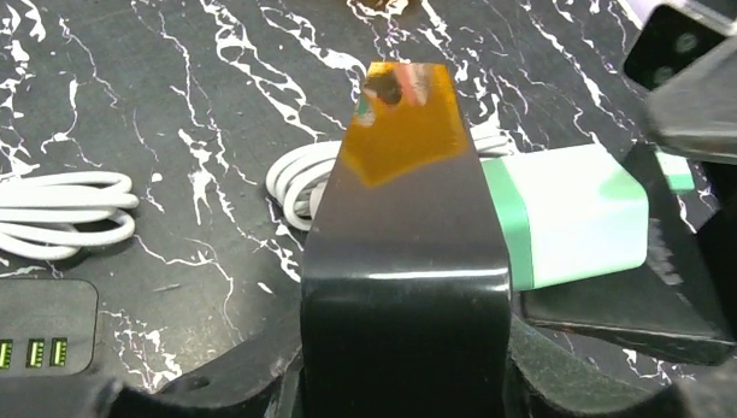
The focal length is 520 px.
**Question:** Estimate how far the spot at pixel (x=116, y=293) lies from the black socket strip at (x=16, y=321) in the physical scene. Answer in centimeters.
**Answer:** 5.3 centimetres

**Question:** Calculate the distance from the spot at pixel (x=454, y=116) to the spot at pixel (x=98, y=153). Answer in centimeters.
**Answer:** 27.0 centimetres

**Question:** Which is nearer to us in this shot, the black socket strip at (x=16, y=321) or the spot at pixel (x=330, y=276)?
**Answer:** the spot at pixel (x=330, y=276)

